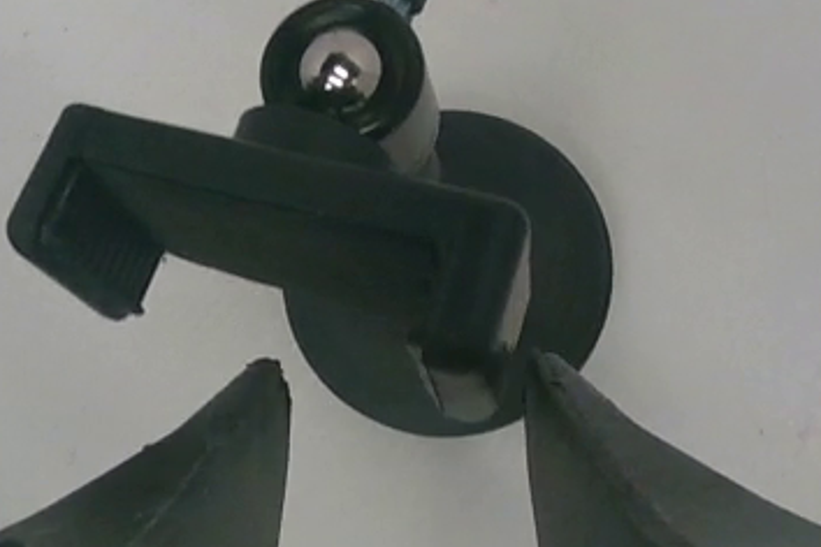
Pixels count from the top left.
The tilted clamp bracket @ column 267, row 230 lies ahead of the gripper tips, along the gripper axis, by 7 millimeters.
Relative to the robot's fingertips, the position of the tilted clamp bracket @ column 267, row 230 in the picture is higher.
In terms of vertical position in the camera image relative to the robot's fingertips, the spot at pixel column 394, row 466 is further down.
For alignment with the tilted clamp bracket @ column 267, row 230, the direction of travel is left.
